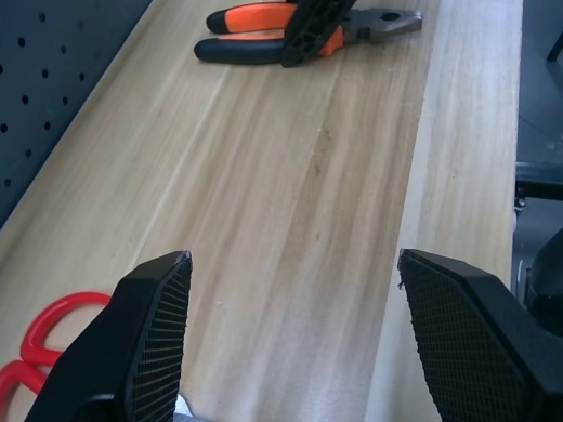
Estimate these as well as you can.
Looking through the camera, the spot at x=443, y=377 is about 0.08 meters away.
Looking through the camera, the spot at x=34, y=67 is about 0.26 meters away.
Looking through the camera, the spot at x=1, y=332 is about 0.23 meters away.
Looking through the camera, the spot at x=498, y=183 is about 0.23 meters away.
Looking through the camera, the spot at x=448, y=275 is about 0.08 meters away.
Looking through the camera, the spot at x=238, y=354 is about 0.20 meters away.
